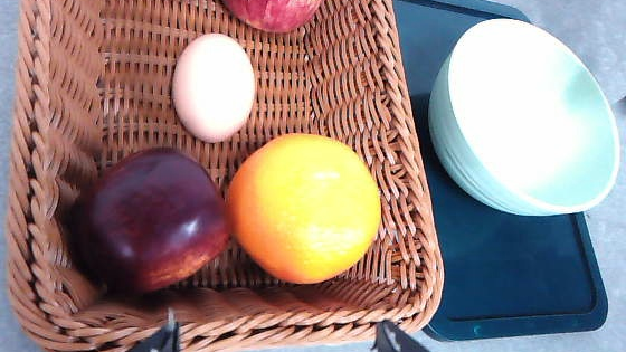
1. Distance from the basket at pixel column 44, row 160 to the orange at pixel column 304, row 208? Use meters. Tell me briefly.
Roughly 0.112 m in a straight line.
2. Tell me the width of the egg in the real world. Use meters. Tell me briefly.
Best guess: 0.044 m.
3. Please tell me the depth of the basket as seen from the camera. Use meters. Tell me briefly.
Its depth is about 0.206 m.
